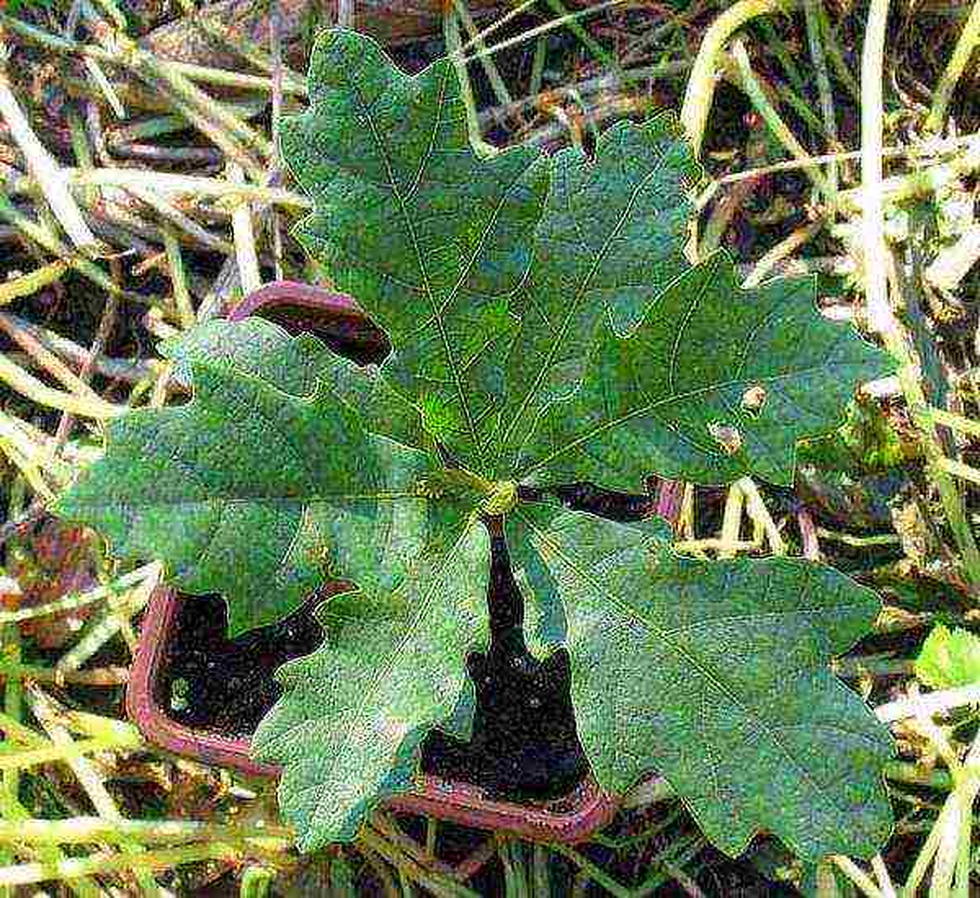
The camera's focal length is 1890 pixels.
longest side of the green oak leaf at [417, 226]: 8.1 cm
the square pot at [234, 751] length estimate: 10.8 cm
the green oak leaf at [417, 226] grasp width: 4.2 cm
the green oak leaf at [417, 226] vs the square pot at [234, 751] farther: The square pot
